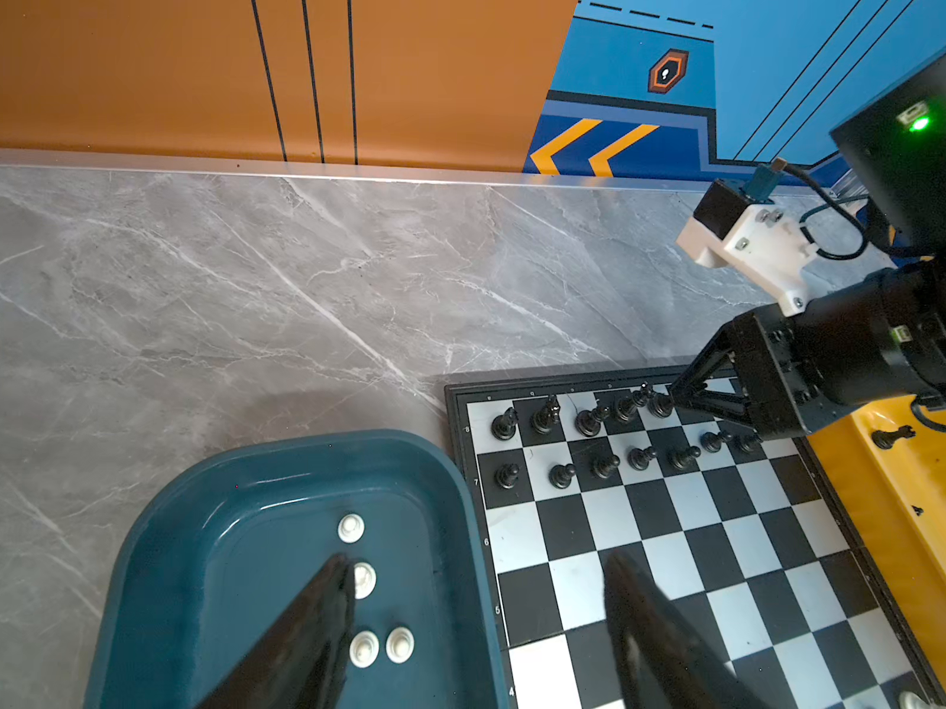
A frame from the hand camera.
lateral gap from the fingertips to the blue tray seen at (185, 553)	left: 15.9 cm
the blue tray seen at (185, 553) offset from the gripper tips along pointing direction	8.7 cm
